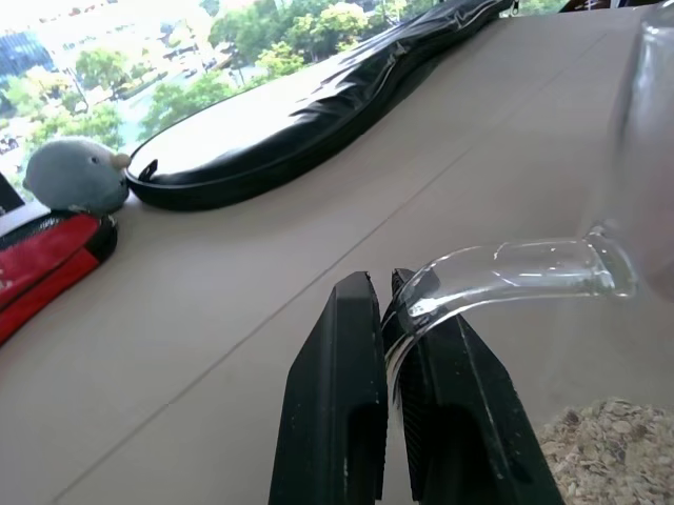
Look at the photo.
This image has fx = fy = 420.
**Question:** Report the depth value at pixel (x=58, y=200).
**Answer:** Pixel (x=58, y=200) lies at roughly 318 mm from the camera.

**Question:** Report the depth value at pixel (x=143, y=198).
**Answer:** Pixel (x=143, y=198) lies at roughly 328 mm from the camera.

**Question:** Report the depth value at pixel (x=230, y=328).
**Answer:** Pixel (x=230, y=328) lies at roughly 195 mm from the camera.

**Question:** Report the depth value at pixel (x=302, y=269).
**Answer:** Pixel (x=302, y=269) lies at roughly 217 mm from the camera.

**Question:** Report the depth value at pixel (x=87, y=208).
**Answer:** Pixel (x=87, y=208) lies at roughly 328 mm from the camera.

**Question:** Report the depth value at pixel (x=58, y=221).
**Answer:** Pixel (x=58, y=221) lies at roughly 300 mm from the camera.

